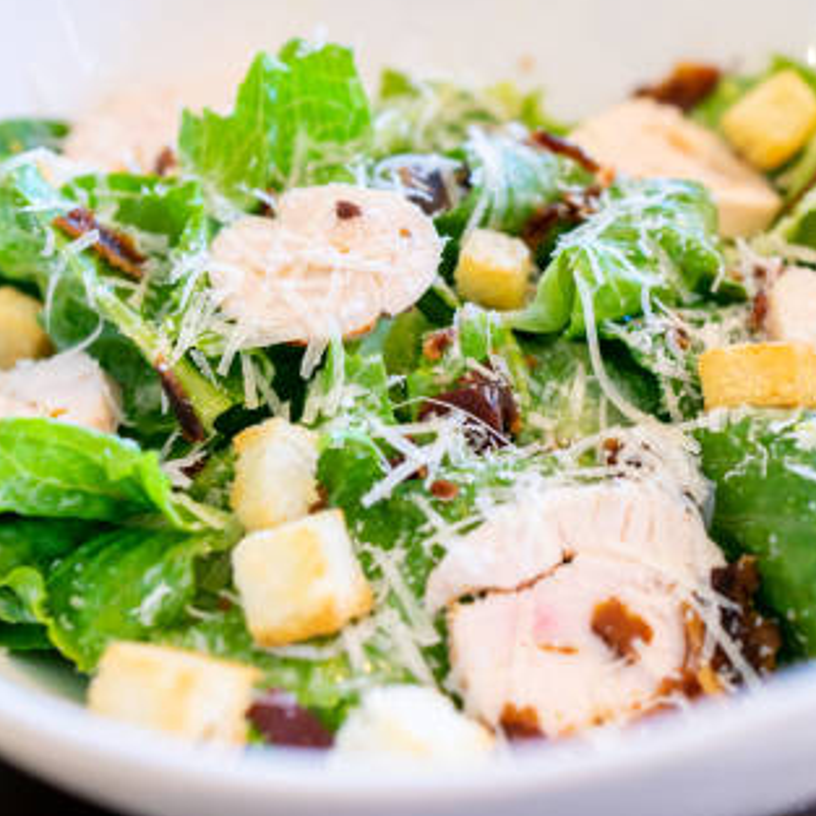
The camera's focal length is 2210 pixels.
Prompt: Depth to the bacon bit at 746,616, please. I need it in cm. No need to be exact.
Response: Approx. 30 centimetres.

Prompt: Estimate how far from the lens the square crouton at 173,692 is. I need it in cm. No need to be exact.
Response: Approx. 28 centimetres.

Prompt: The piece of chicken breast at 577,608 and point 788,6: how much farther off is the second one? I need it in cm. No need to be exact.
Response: Approx. 13 centimetres.

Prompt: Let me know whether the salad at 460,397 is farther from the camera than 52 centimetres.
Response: No.

